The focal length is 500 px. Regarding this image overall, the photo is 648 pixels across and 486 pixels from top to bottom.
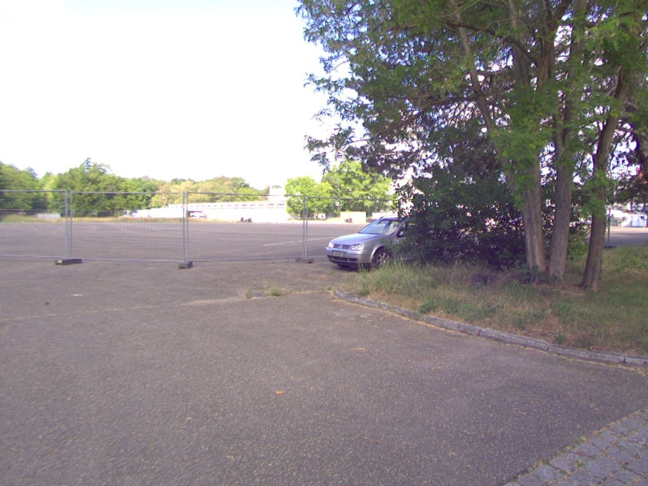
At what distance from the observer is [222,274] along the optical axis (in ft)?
40.9

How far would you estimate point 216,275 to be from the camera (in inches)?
480

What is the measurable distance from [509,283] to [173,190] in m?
9.15

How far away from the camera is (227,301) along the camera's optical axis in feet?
29.2

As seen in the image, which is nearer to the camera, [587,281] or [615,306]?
[615,306]

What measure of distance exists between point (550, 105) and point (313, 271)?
345 inches

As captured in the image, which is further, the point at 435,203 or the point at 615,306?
the point at 435,203

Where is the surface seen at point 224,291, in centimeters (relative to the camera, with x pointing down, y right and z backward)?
(89, -192, -1013)

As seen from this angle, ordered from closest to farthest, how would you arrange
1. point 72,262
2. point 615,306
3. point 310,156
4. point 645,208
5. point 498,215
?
point 615,306, point 498,215, point 310,156, point 72,262, point 645,208

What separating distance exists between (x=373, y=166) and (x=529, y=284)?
955 centimetres

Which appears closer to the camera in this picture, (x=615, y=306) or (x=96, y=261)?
(x=615, y=306)

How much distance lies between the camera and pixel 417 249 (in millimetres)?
11038

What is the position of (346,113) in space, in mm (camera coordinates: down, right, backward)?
(-2451, 453, -9792)

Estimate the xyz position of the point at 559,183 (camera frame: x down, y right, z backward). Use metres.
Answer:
(-2.47, 10.18, -20.83)

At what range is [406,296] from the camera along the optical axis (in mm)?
8233

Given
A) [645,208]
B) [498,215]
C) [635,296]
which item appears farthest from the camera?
[645,208]

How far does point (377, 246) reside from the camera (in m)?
12.9

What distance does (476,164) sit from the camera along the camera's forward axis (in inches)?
503

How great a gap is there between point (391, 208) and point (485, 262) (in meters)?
2.32

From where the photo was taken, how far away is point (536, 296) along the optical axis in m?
7.58

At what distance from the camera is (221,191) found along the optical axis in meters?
14.3

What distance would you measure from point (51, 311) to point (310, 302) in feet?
12.8

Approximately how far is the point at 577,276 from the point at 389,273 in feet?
16.1
